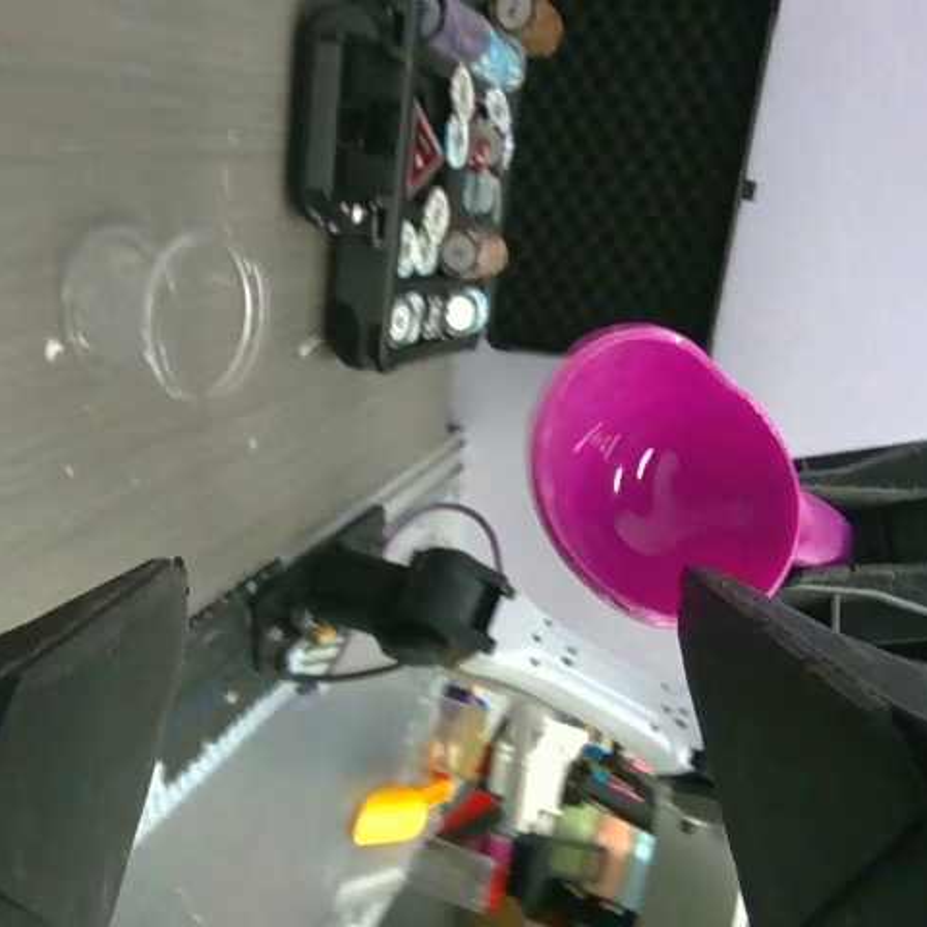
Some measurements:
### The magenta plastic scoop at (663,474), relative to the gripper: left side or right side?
Hmm, right.

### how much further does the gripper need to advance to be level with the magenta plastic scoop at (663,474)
5.3 cm ahead.

